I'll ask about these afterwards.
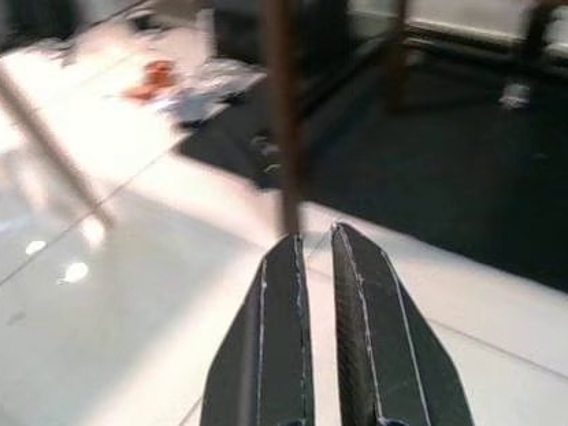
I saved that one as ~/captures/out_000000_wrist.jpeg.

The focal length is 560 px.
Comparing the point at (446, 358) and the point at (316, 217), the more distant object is the point at (316, 217).
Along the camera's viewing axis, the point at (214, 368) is 8.2 centimeters out.
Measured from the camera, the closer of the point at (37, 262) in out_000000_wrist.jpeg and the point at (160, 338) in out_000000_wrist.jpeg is the point at (160, 338) in out_000000_wrist.jpeg.
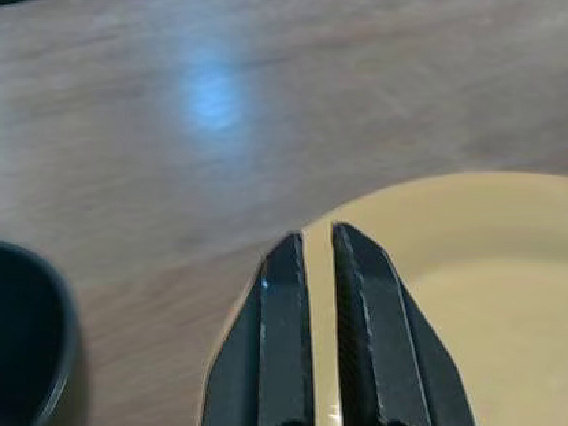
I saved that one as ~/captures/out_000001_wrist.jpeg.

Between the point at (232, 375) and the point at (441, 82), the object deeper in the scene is the point at (441, 82).
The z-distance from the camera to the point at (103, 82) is 36.3 centimeters.
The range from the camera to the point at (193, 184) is 27.0 centimeters.
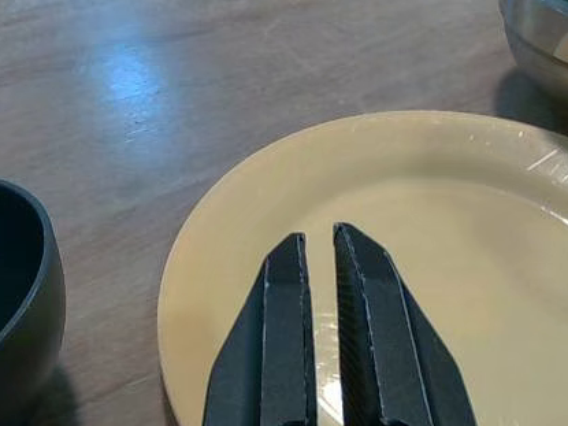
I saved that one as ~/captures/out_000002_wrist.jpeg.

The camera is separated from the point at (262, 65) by 35.1 centimeters.
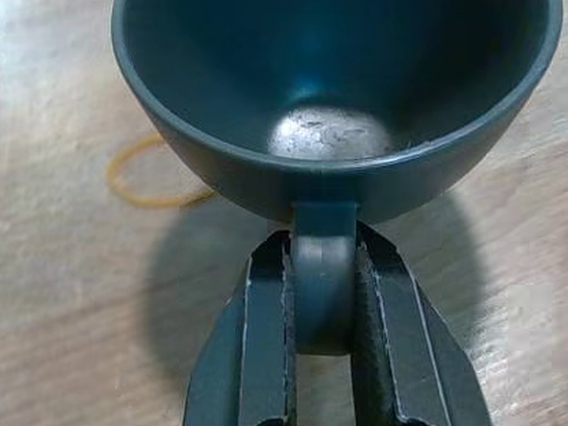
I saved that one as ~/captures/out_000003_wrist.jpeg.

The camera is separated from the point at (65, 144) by 21.0 centimeters.
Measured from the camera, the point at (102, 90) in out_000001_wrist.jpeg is 35.6 centimeters away.
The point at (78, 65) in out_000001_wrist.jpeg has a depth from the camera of 38.9 centimeters.
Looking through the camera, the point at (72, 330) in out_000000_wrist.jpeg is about 102.5 centimeters away.
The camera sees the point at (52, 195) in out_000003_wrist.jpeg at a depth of 19.7 centimeters.
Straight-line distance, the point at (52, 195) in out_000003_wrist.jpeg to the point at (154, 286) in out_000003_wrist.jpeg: 5.8 centimeters.
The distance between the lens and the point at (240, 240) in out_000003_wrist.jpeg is 17.8 centimeters.
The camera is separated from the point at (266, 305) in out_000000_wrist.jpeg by 8.4 centimeters.
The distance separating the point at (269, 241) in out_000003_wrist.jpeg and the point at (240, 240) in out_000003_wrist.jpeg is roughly 8.2 centimeters.
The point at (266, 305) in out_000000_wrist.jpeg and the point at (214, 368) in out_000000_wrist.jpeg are 1.2 centimeters apart.
